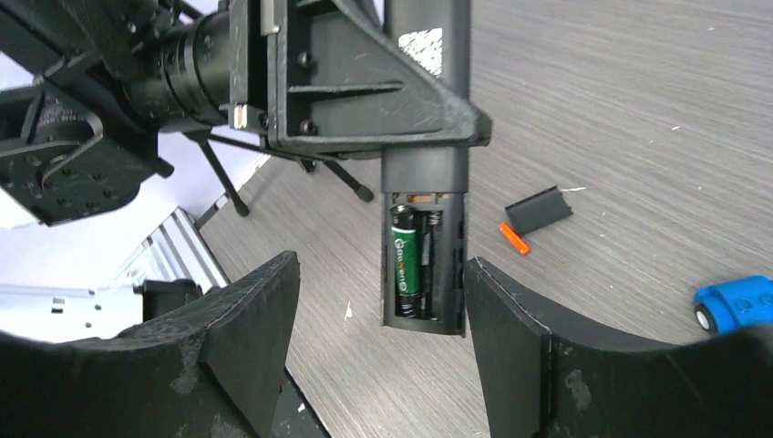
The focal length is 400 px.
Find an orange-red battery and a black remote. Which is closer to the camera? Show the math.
Orange-red battery: pixel (513, 239), depth ≈ 42.4 cm
Black remote: pixel (426, 182), depth ≈ 16.3 cm
Depths: 16.3 < 42.4
Answer: black remote
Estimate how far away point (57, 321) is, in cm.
33.5
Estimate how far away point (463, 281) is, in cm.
15.7
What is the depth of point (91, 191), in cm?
22.7
